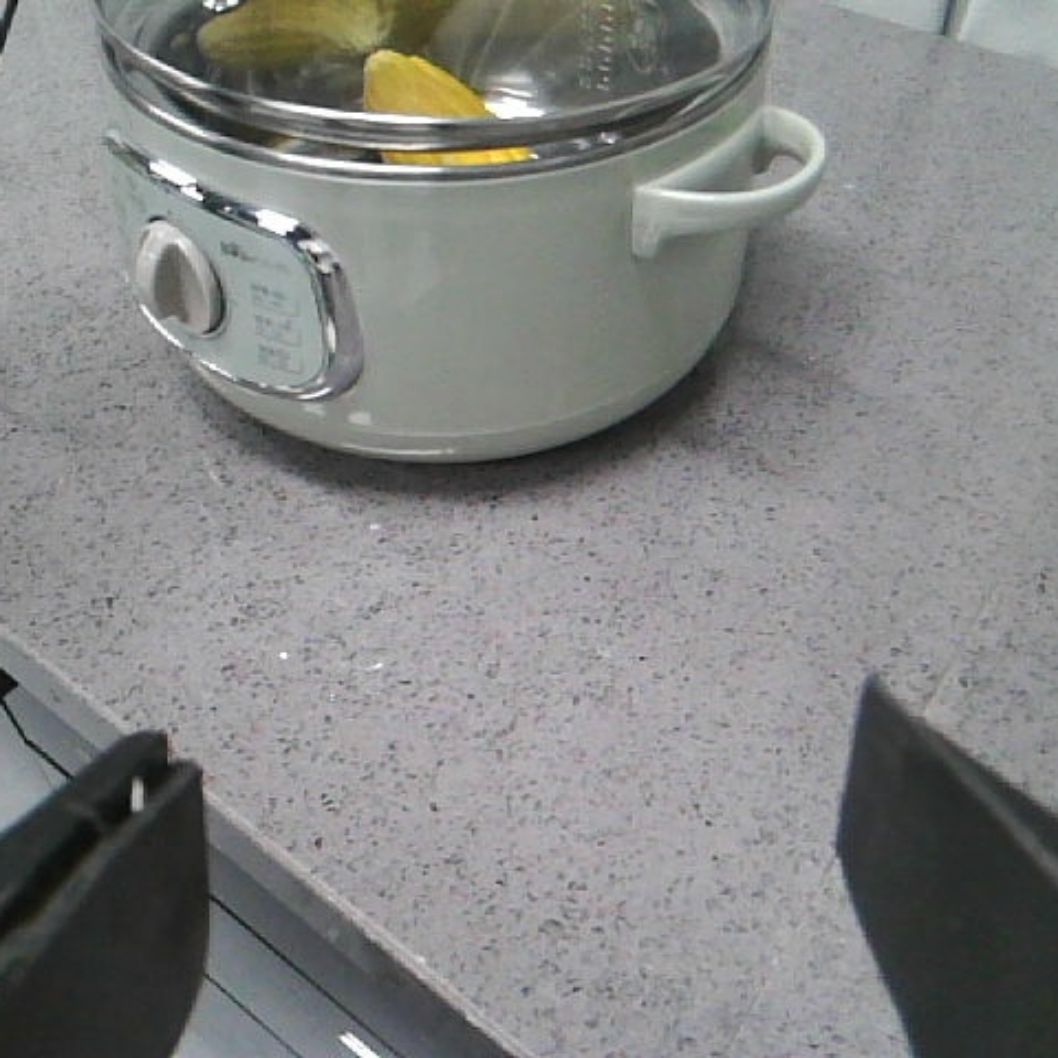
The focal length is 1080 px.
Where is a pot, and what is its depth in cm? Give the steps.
Pixel: (437, 309)
Endpoints: (122, 230), (746, 230)
Span in the image = 746 − 122 = 624 px
True span ≈ 21.2 cm
Depth = focal length × true span / span in the image = 1080 × 21.2 / 624 = 36.7 cm
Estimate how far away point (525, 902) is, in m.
0.30
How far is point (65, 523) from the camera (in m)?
0.40
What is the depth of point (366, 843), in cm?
31.6
